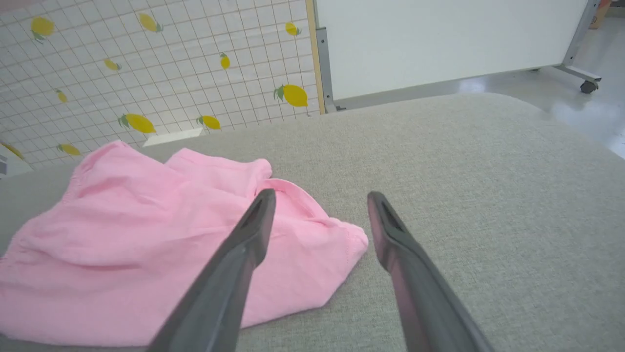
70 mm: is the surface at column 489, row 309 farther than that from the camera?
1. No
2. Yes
2

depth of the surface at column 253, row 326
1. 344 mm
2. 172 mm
2

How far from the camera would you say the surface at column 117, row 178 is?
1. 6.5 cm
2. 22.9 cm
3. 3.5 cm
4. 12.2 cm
2

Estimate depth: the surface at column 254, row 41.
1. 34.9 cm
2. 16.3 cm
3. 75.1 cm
3

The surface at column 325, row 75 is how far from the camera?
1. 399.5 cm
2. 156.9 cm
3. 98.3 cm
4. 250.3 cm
3

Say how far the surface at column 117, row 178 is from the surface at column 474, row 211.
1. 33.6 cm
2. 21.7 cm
1

